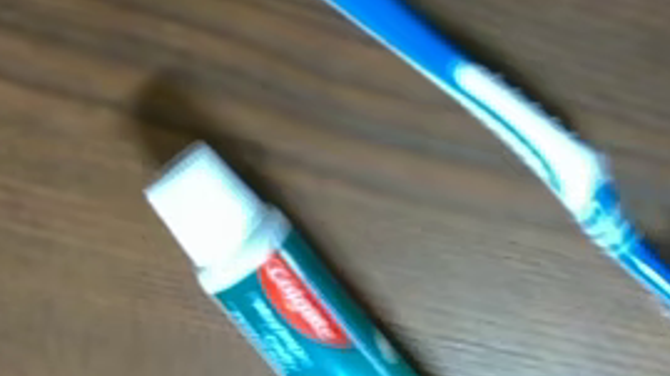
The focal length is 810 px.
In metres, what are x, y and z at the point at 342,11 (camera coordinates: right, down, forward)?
(0.001, -0.034, 0.162)

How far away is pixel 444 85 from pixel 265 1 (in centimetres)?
4.0

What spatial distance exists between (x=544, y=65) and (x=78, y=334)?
116 mm

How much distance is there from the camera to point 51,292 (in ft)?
0.57

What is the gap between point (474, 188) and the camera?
0.587 feet

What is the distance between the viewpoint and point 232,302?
0.16 m

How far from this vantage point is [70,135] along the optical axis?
16.8 centimetres

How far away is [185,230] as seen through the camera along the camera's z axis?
15.7 cm

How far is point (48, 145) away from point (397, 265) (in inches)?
3.15

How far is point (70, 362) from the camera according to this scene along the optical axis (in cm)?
17.8

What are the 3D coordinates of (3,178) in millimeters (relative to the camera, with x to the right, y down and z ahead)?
(-71, -2, 169)

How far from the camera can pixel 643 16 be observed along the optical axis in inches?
6.89

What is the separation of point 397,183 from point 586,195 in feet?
0.13

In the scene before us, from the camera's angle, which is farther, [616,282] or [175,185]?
[616,282]

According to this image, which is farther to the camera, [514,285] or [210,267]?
[514,285]

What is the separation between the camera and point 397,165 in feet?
0.58

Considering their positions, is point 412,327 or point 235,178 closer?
point 235,178

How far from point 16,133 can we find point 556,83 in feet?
0.37

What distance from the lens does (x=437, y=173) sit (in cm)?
17.7

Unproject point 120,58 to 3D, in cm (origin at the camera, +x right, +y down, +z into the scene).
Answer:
(-4.4, -2.7, 16.7)

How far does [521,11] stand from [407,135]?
0.03 meters
